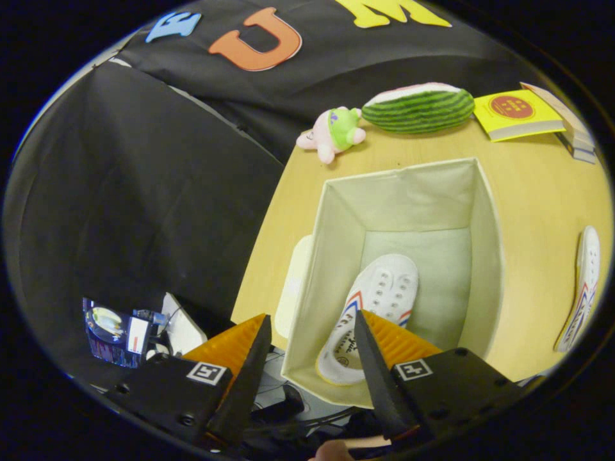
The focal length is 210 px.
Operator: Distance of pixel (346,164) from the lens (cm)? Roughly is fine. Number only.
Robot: 55
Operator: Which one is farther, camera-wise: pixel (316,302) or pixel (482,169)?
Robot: pixel (316,302)
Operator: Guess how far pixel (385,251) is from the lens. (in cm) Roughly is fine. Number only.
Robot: 36
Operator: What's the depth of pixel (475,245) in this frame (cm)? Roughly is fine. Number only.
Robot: 23
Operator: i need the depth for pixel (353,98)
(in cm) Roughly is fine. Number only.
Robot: 61
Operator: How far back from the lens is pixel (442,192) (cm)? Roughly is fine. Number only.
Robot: 22
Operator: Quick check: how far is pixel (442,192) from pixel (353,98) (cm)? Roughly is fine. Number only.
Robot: 63
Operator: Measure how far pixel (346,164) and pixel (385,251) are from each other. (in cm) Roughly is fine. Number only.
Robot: 32
